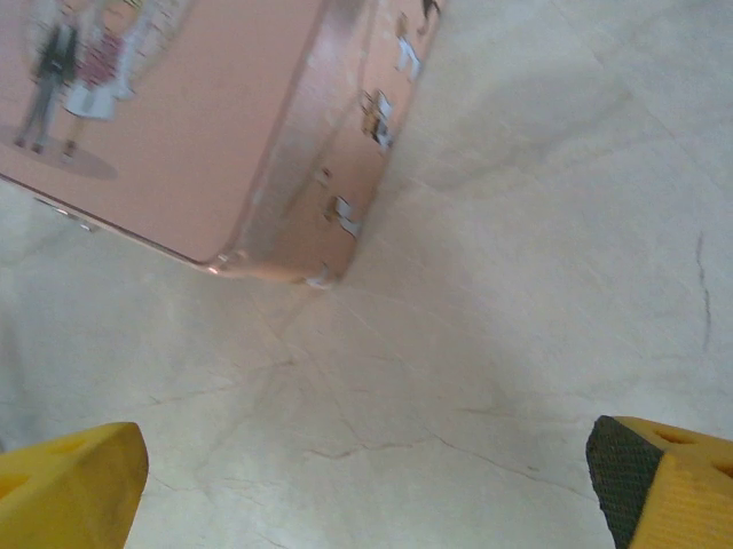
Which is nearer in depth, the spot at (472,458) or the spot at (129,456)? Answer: Of the spot at (472,458) and the spot at (129,456), the lower depth value goes to the spot at (129,456).
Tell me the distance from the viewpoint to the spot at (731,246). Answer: Measured from the camera, the spot at (731,246) is 7 in away.
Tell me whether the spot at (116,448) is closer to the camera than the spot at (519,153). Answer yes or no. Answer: Yes.
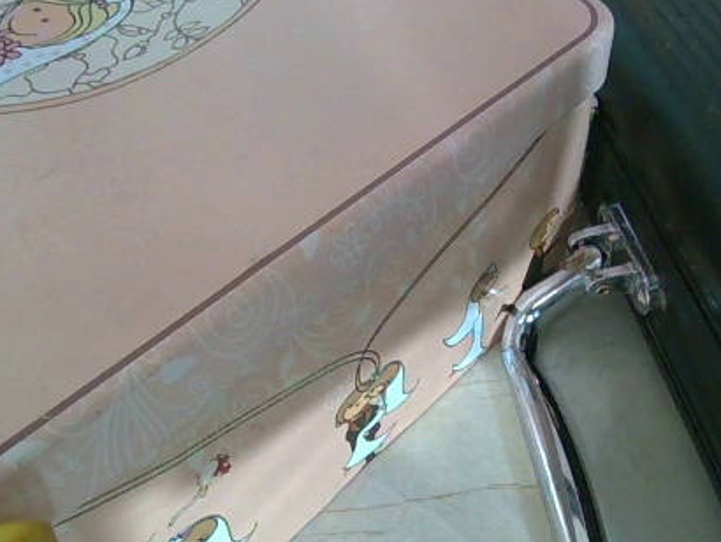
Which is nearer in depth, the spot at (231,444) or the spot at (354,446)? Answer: Of the spot at (231,444) and the spot at (354,446), the lower depth value goes to the spot at (231,444).
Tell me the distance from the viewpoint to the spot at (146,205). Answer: Measured from the camera, the spot at (146,205) is 5 in away.
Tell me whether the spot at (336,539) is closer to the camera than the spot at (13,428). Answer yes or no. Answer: No.
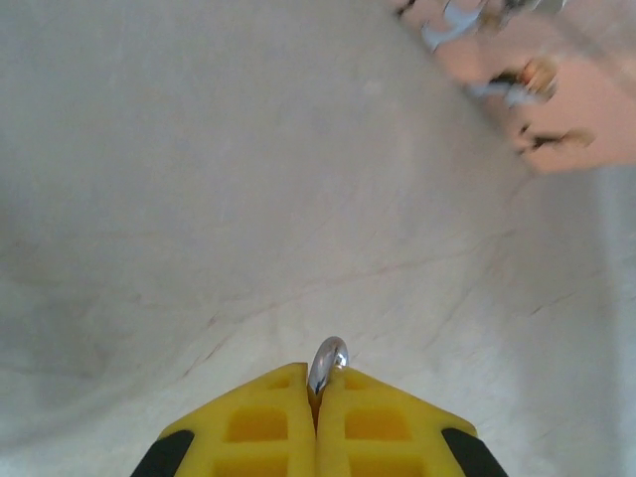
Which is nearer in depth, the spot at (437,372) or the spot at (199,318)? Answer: Of the spot at (437,372) and the spot at (199,318), the lower depth value goes to the spot at (199,318).
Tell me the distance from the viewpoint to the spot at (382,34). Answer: Measured from the camera, the spot at (382,34) is 6 in away.
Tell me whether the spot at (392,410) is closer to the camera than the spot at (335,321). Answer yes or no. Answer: Yes.
